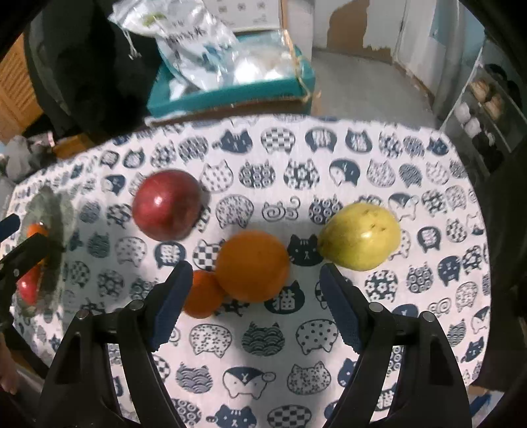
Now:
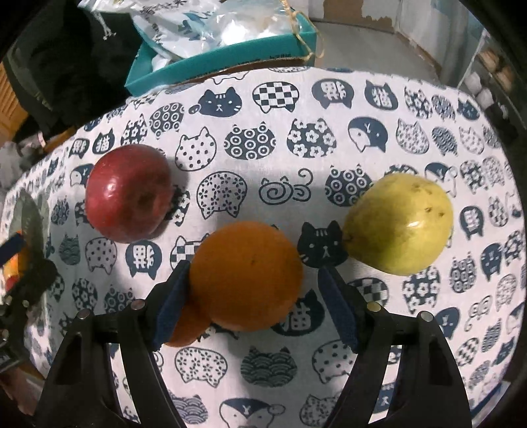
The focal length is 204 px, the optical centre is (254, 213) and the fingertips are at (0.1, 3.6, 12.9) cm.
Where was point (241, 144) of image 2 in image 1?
[250, 175]
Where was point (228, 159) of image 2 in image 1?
[241, 187]
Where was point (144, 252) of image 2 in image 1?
[171, 250]
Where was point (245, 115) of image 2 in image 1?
[255, 153]
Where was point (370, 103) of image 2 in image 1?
[349, 148]
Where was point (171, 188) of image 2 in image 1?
[198, 204]
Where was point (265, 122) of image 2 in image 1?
[269, 161]
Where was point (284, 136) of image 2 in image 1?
[281, 172]
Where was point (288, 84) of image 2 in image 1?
[287, 131]
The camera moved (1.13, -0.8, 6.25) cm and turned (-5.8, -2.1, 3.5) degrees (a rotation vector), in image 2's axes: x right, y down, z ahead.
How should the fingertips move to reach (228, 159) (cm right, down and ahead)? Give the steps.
In image 1: (241, 187)
Lens distortion: small
With the camera's turn undone = (241, 187) rotated by (5.8, 2.1, -3.5) degrees = (246, 166)
Parallax in x = 246 - 228 = 18 px
Pixels from centre = 246 - 254 = -8 px
Depth = (focal length · move right - pixels from centre · move ahead) / parallax = (204 · 1.13 - (-8) · 6.25) / 18 = (230.52 - (-50)) / 18 = 280.52 / 18 = 15.6 cm
Right of the camera = (x - centre x) · depth / focal length = (228 - 254) · 15.6 / 204 = -2.0 cm
Down from the camera = (y - centre y) · depth / focal length = (159 - 213) · 15.6 / 204 = -4.1 cm
Offset = (right, down, depth) - fingertips = (-2.0, -4.1, 15.6) - (0.1, 3.6, 12.9) = (-2.1, -7.7, 2.7) cm
Between the fingers? no
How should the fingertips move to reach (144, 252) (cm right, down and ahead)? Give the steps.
In image 1: (171, 250)
Lens distortion: too large to triangulate
Depth ≈ 15.0 cm
Right of the camera ≈ -9.2 cm
Down from the camera ≈ 3.2 cm
Offset = (right, down, depth) - fingertips = (-9.2, 3.2, 15.0) - (0.1, 3.6, 12.9) = (-9.3, -0.4, 2.1) cm
Between the fingers? no
